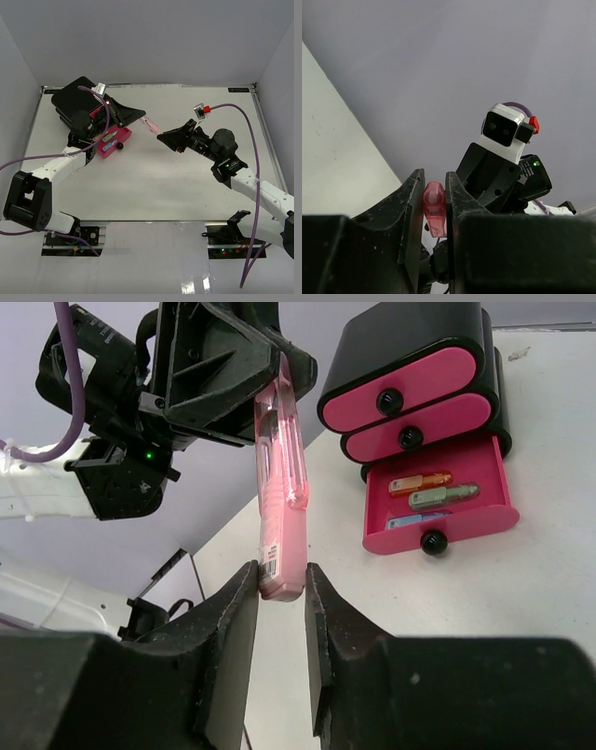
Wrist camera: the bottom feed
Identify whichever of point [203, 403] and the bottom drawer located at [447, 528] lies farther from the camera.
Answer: The bottom drawer located at [447, 528] is the more distant one.
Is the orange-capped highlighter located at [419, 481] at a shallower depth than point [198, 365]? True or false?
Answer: false
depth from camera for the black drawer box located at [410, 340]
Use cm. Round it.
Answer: 39 centimetres.
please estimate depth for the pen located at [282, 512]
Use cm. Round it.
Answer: The pen located at [282, 512] sits about 14 centimetres away.
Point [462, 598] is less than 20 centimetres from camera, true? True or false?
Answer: false
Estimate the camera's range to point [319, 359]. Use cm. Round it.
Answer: Point [319, 359] sits about 76 centimetres away.
